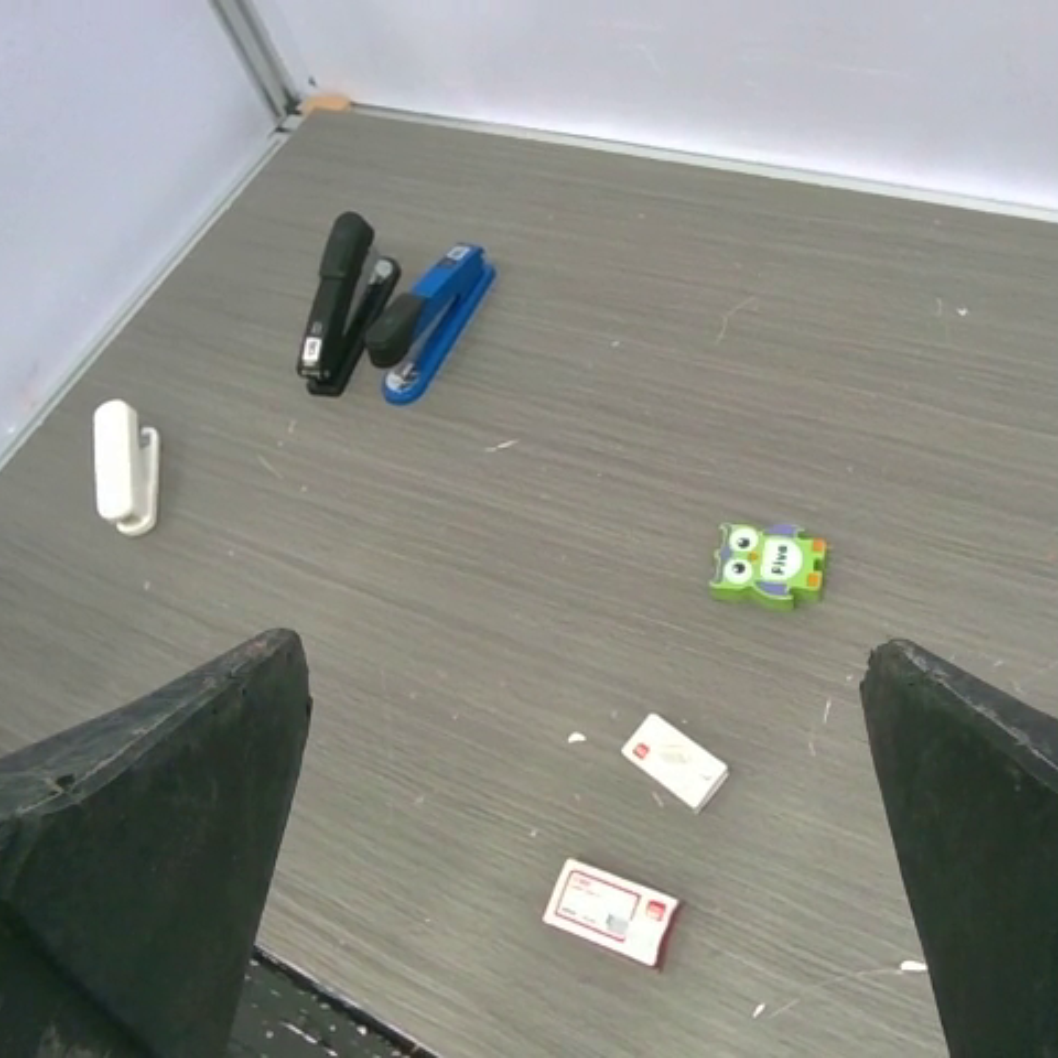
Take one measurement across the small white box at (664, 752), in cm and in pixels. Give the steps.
Real size ≈ 5.7 cm
Edge pixels: (635, 731), (713, 790)
Size in pixels = √((713 − 635)² + (790 − 731)²) = 98 px
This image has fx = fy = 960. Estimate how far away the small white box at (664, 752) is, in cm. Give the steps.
Depth = focal length × real size ÷ size in pixels = 960 × 5.7 ÷ 98 = 55.8 cm
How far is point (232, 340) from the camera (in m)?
0.840
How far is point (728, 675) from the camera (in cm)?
59.1
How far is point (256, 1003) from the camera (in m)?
0.549
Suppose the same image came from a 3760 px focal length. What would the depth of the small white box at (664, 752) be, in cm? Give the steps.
Depth = focal length × real size ÷ size in pixels = 3760 × 5.7 ÷ 98 = 218.7 cm
